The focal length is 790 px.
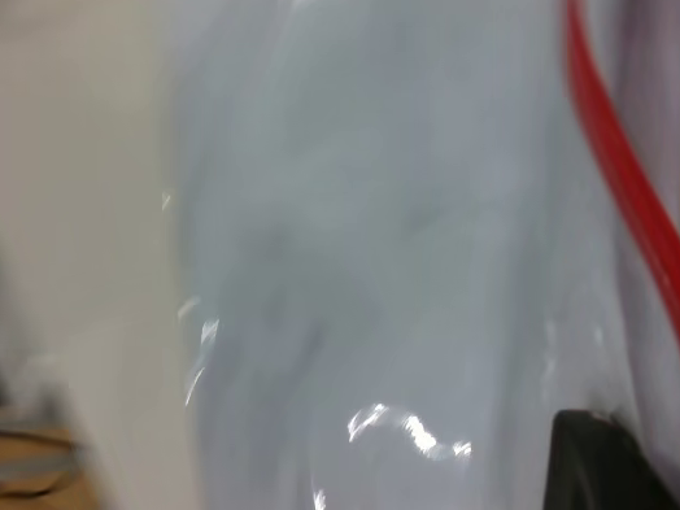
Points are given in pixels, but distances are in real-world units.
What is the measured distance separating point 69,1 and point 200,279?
0.170 m

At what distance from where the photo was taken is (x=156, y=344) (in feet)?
1.040

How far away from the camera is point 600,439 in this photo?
4.44 inches

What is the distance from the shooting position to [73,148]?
367 mm

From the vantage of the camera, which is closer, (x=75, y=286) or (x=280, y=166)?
(x=280, y=166)

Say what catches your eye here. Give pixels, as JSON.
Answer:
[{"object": "red zipper", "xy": [643, 229]}]

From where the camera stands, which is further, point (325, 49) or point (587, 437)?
point (325, 49)

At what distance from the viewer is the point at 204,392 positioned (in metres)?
0.295

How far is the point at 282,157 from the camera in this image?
27.2cm

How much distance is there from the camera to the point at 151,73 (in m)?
0.327

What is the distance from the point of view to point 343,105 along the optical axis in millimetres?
254

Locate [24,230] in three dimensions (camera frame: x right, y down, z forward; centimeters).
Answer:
(-16.0, -1.2, 39.6)

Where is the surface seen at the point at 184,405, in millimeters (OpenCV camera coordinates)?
(-60, 58, 303)

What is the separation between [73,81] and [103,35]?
0.098ft

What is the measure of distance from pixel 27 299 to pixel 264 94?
185mm

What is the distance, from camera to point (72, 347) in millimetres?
359

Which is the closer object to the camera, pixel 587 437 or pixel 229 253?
pixel 587 437

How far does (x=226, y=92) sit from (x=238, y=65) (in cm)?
1.1
